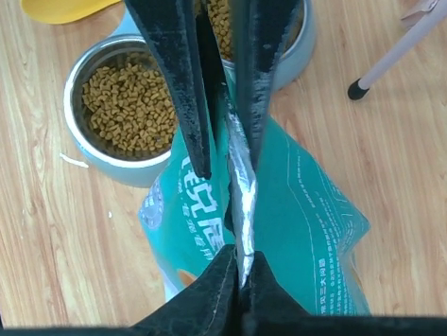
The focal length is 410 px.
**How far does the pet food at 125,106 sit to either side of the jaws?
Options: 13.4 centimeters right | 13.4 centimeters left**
13.4 centimeters left

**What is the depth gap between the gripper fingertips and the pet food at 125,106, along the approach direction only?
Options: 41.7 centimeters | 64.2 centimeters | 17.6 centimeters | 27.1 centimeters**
27.1 centimeters

